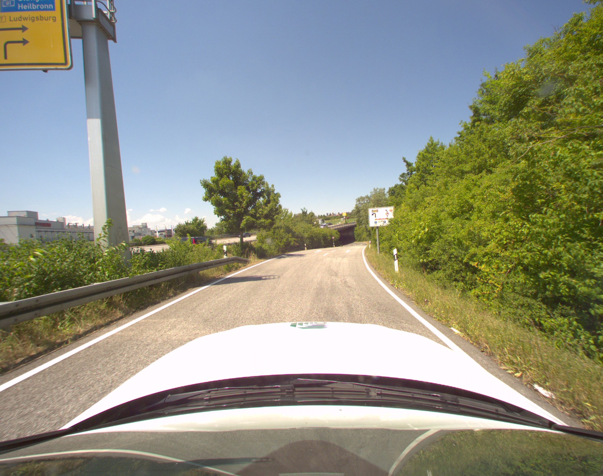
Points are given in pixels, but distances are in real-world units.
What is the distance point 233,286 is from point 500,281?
6536 millimetres

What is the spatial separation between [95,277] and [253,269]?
20.2 feet

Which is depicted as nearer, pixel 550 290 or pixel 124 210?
pixel 550 290

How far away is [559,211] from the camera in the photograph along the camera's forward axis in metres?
3.46

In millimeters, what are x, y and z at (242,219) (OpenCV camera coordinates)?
(-4622, -1218, 16544)

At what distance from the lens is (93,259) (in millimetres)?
5034

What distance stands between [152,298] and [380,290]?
5.98 meters

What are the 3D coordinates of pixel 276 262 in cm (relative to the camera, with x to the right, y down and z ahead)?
(-172, 150, 1305)

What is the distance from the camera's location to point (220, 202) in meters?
15.1

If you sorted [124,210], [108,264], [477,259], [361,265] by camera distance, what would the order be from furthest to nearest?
[361,265] → [124,210] → [477,259] → [108,264]

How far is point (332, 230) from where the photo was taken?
197 ft

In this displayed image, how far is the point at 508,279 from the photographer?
13.6 ft

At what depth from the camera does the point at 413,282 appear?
230 inches

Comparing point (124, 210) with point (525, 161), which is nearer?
point (525, 161)

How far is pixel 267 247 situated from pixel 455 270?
1799cm

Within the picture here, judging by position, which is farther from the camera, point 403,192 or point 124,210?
point 403,192

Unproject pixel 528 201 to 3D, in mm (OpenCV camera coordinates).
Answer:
(4457, -693, 4512)

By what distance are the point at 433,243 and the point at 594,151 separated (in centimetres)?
443

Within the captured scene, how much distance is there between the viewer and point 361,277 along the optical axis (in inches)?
331

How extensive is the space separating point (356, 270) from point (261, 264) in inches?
197

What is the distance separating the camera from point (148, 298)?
5432mm

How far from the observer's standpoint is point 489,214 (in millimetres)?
5640

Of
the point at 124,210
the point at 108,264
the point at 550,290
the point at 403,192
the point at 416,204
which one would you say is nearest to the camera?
the point at 550,290
